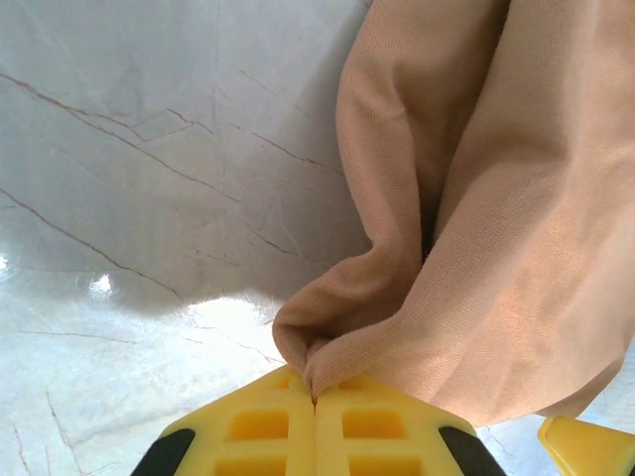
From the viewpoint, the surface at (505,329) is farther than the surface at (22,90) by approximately 3.2 inches.
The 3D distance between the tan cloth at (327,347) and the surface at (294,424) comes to 0.9 inches.
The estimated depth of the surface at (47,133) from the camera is 2.6 inches.
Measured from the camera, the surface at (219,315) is 4.0 inches away.
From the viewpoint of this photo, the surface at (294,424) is 2.5 inches away.
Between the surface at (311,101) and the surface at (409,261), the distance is 1.8 inches.
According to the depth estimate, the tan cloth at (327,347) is 3.3 inches from the camera.
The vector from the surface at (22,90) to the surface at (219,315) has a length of 2.5 inches.
